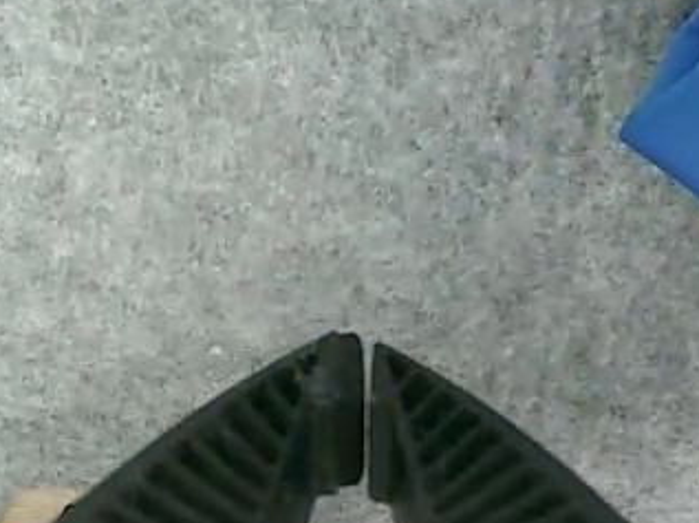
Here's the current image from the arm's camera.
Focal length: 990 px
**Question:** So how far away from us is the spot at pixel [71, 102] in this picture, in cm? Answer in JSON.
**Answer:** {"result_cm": 22.4}

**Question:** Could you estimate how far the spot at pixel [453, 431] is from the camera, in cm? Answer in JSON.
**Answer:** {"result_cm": 11.3}

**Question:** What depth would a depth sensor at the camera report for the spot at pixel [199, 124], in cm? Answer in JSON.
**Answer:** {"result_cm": 22.4}

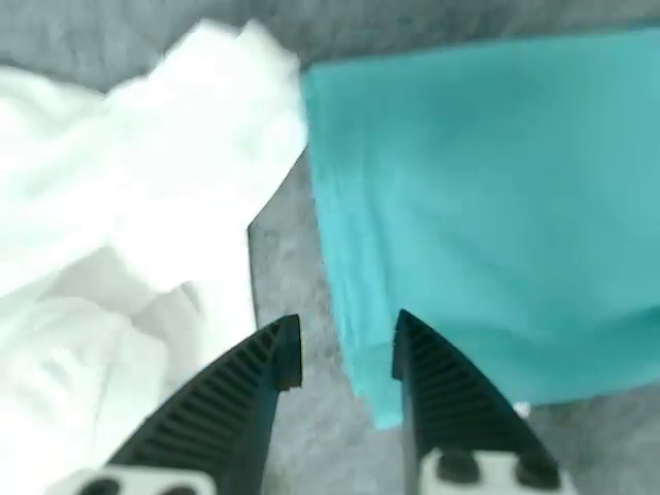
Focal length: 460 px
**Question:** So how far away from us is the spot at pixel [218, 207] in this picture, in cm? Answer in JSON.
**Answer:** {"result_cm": 17.5}

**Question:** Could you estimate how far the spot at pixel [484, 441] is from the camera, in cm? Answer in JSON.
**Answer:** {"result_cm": 8.2}

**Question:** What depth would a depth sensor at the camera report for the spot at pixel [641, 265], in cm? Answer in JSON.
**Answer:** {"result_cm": 19.4}

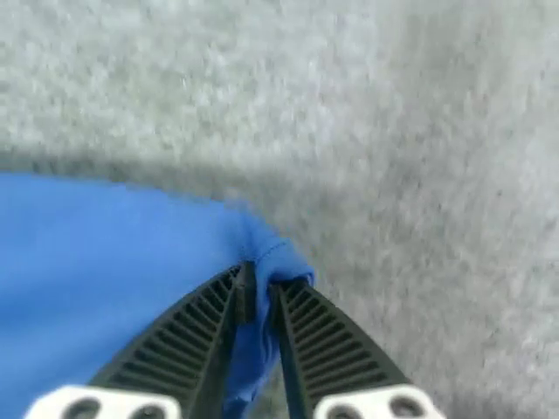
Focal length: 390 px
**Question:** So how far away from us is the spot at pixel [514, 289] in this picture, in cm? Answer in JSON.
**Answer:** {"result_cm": 18.9}

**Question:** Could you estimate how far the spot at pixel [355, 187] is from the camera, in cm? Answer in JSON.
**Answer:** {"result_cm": 17.3}

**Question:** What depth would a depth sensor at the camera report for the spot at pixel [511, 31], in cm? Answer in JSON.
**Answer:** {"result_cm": 19.1}

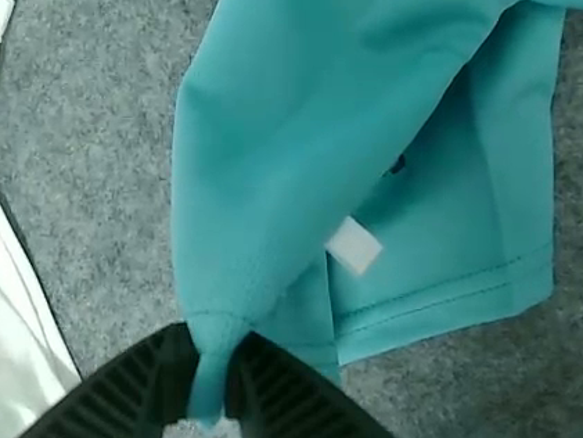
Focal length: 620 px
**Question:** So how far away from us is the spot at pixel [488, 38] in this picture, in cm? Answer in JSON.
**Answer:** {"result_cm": 19.7}

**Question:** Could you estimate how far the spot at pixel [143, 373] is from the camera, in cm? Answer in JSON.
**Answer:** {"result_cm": 11.0}

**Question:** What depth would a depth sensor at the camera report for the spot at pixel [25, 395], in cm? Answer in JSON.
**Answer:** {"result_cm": 22.9}

